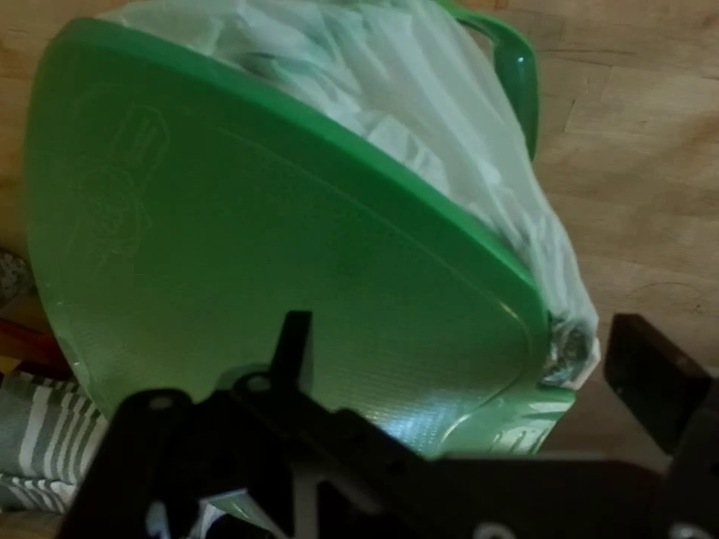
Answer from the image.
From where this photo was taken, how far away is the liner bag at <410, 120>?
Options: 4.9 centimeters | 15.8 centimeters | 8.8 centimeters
15.8 centimeters
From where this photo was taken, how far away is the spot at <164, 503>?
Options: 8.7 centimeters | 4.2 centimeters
8.7 centimeters
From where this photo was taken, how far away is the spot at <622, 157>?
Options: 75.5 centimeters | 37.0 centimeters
37.0 centimeters
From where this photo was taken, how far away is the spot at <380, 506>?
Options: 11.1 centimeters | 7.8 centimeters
7.8 centimeters
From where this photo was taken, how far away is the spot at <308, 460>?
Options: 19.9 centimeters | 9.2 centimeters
9.2 centimeters
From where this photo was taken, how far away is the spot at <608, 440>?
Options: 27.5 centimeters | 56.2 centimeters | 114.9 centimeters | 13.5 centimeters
56.2 centimeters
